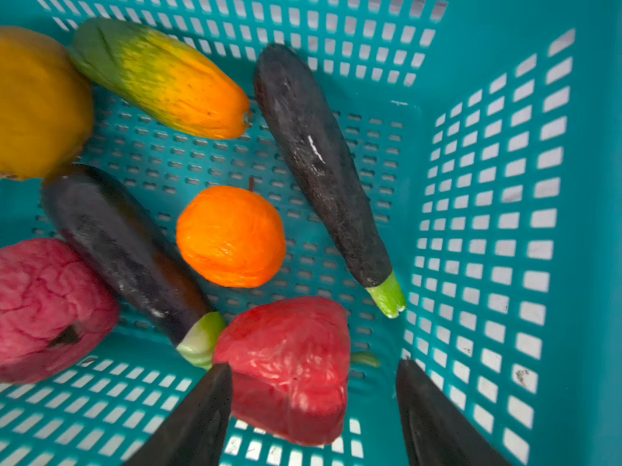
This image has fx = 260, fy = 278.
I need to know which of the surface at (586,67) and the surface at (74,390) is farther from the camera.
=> the surface at (74,390)
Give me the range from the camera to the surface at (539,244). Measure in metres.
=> about 0.096 m
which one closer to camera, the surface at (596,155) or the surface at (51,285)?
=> the surface at (596,155)
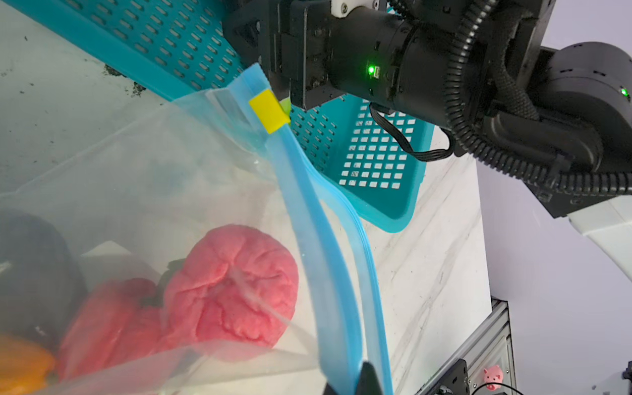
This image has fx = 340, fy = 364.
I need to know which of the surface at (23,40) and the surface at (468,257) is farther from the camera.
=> the surface at (468,257)
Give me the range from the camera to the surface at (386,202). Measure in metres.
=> about 0.348 m
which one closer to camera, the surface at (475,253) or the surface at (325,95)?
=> the surface at (325,95)
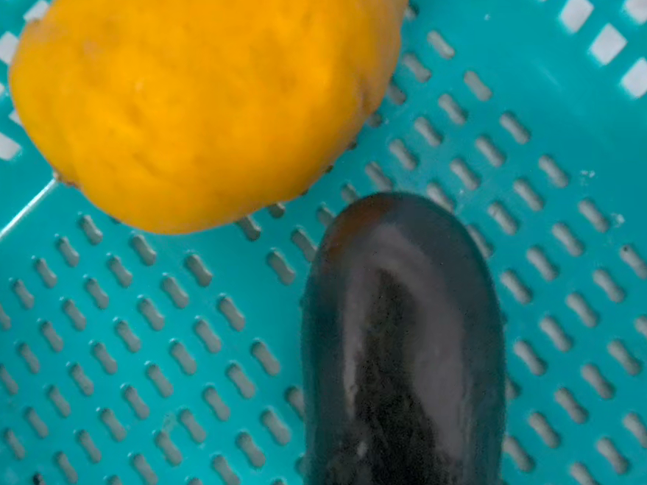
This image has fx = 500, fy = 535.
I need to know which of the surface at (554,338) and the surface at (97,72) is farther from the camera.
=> the surface at (554,338)
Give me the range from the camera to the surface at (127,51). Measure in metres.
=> about 0.090 m
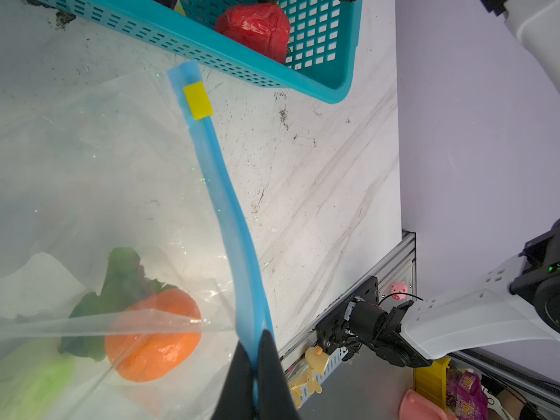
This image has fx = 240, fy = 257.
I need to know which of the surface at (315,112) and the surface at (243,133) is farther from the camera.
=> the surface at (315,112)
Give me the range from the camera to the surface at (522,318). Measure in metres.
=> about 0.253 m
